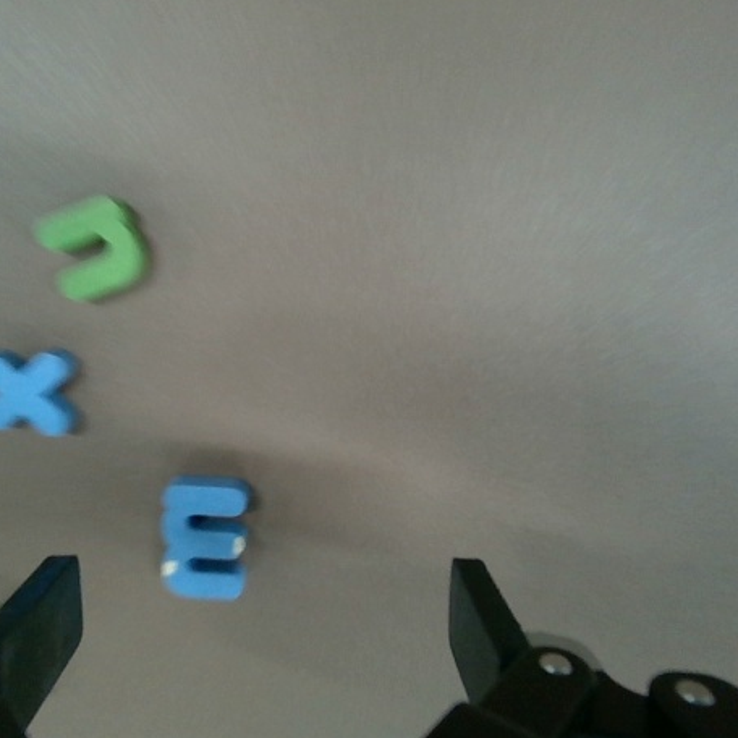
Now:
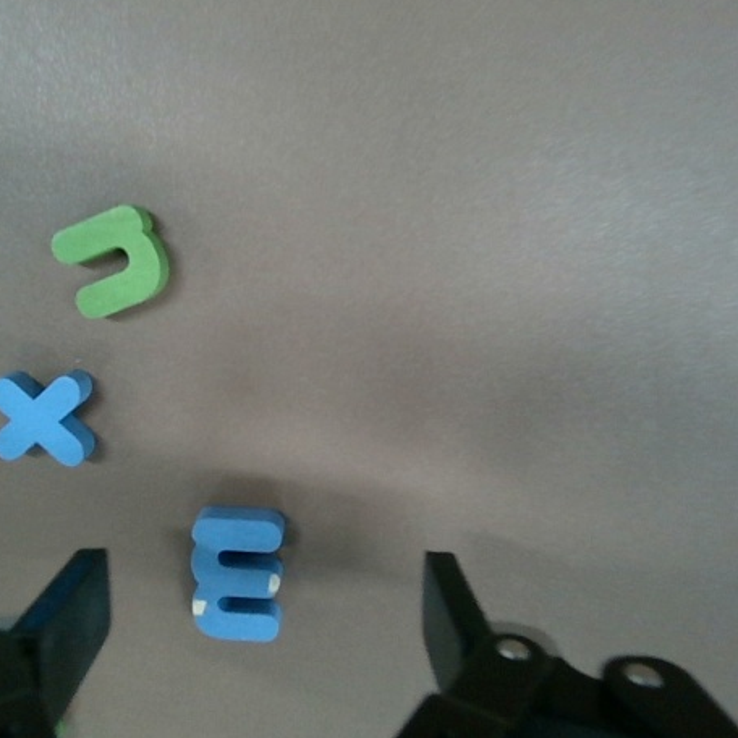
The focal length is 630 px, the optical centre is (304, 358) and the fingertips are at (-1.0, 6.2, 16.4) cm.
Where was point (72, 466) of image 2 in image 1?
[52, 438]
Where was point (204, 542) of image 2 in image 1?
[173, 508]
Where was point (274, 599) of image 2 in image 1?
[238, 560]
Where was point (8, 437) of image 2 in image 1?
out of view
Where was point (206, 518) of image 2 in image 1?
[175, 485]
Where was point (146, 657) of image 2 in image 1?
[116, 615]
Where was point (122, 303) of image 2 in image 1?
[100, 287]
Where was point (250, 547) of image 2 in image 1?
[215, 512]
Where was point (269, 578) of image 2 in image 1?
[234, 541]
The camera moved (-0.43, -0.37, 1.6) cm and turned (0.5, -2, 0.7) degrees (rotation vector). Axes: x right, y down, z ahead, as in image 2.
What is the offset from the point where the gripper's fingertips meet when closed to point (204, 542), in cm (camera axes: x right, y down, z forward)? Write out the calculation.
In image 1: (173, 508)
Lens distortion: small
Corrected for the turn = (173, 508) rotated by (-0.5, 2, -0.7) degrees = (197, 514)
Parallax in y = 514 - 542 = -28 px
Pixels from centre = 514 - 358 = 156 px
Depth = (focal length * move down - pixels from centre * move ahead) / parallax = (630 * (-0.37) - 156 * 1.6) / (-28) = (-233.1 - 249.6) / (-28) = -482.7 / (-28) = 17.2 cm
Right of the camera = (x - centre x) * depth / focal length = (204 - 304) * 17.2 / 630 = -2.7 cm
Down from the camera = (y - centre y) * depth / focal length = (542 - 358) * 17.2 / 630 = 5.0 cm
From the fingertips = (right, down, depth) - fingertips = (-2.7, 5.0, 17.2) - (-1.0, 6.2, 16.4) = (-1.7, -1.2, 0.8) cm
Would closing now pinch that exact spot? maybe
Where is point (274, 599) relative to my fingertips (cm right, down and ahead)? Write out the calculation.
In image 1: (238, 560)
Lens distortion: small
Corrected for the turn = (238, 560) rotated by (-0.5, 2, -0.7) degrees = (263, 566)
Parallax in y = 566 - 599 = -33 px
Pixels from centre = 566 - 358 = 208 px
Depth = (focal length * move down - pixels from centre * move ahead) / parallax = (630 * (-0.37) - 208 * 1.6) / (-33) = (-233.1 - 332.8) / (-33) = -565.9 / (-33) = 17.1 cm
Right of the camera = (x - centre x) * depth / focal length = (274 - 304) * 17.1 / 630 = -0.8 cm
Down from the camera = (y - centre y) * depth / focal length = (599 - 358) * 17.1 / 630 = 6.5 cm
From the fingertips = (right, down, depth) - fingertips = (-0.8, 6.5, 17.1) - (-1.0, 6.2, 16.4) = (0.2, 0.3, 0.7) cm
Would closing now pinch that exact spot? maybe
